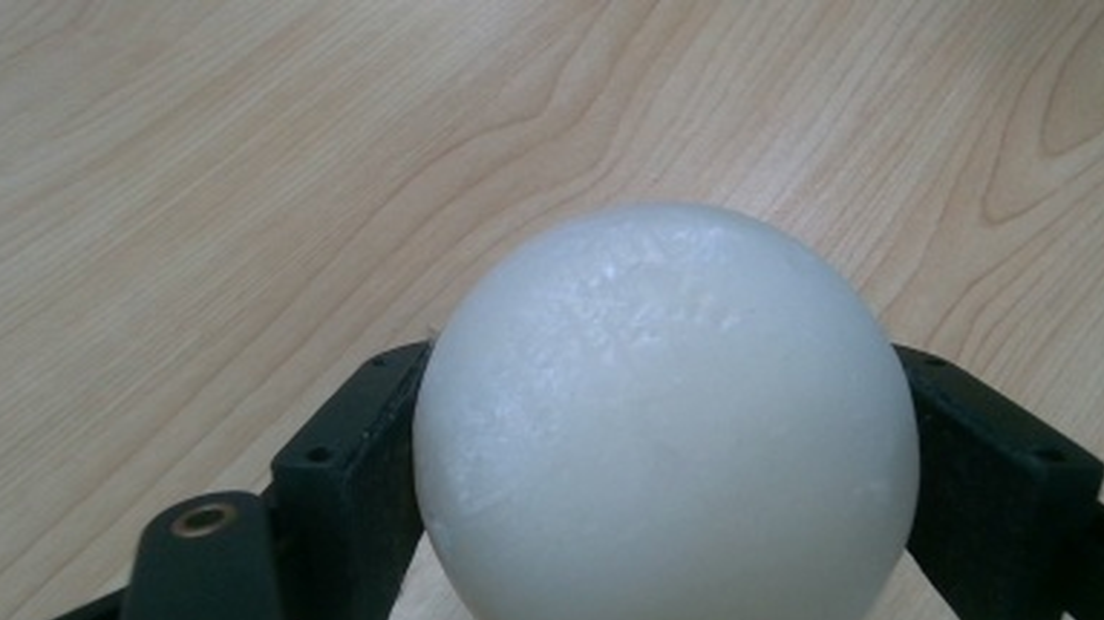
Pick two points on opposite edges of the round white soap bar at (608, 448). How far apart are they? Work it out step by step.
Physical size ≈ 6.0 cm
Opposite edges: (416, 448), (915, 448)
Size in pixels = 915 − 416 = 499 px
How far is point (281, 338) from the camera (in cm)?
16.7
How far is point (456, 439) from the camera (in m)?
0.073
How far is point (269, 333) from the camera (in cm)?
16.8
